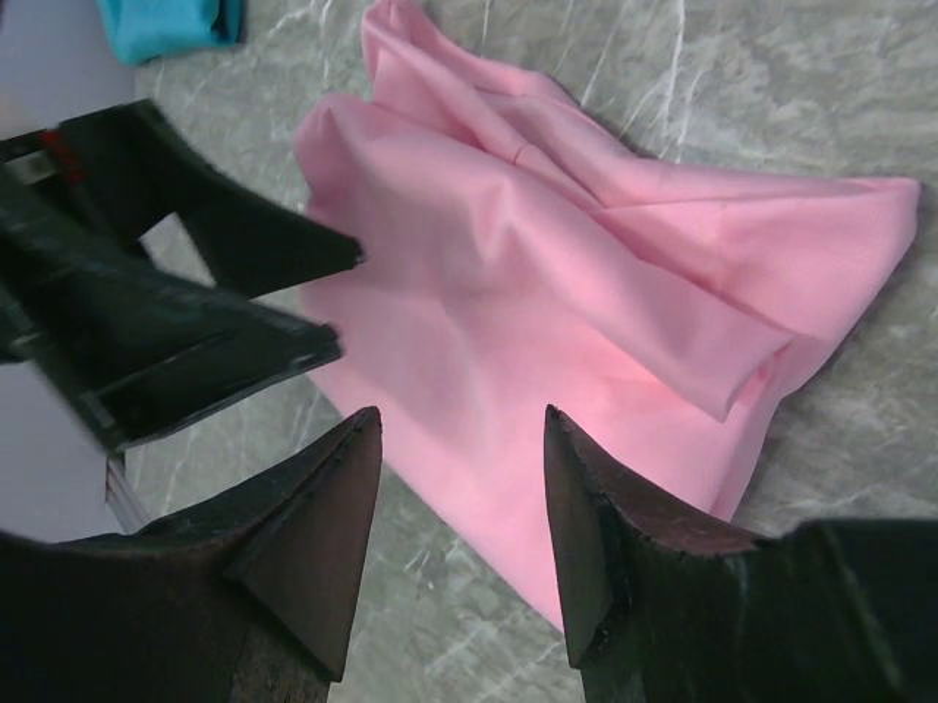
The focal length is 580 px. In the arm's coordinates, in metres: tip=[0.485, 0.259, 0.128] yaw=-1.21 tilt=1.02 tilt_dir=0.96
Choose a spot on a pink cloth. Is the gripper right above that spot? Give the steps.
Pink cloth: pixel (655, 299)
Spot straight below the gripper: (624, 382)
Offset right in the picture: about 0.021 m
Offset up in the picture: about 0.031 m
Picture right, in the arm's axes = (cos(yaw), sin(yaw)) = (cos(-1.21), sin(-1.21)) = (0.353, -0.936)
Picture up, in the arm's axes = (-sin(yaw), cos(yaw)) = (0.936, 0.353)
Move = offset right * picture right + offset up * picture up = 0.021 * (0.353, -0.936) + 0.031 * (0.936, 0.353) = (0.036, -0.009) m
New position = tip + move = (0.485, 0.259) + (0.036, -0.009) = (0.521, 0.250) m
Length of the move = sqrt(0.036^2 + (-0.009)^2) = 0.037 m
Lined up (within 0.02 m)? 0.037 >= 0.02, so no
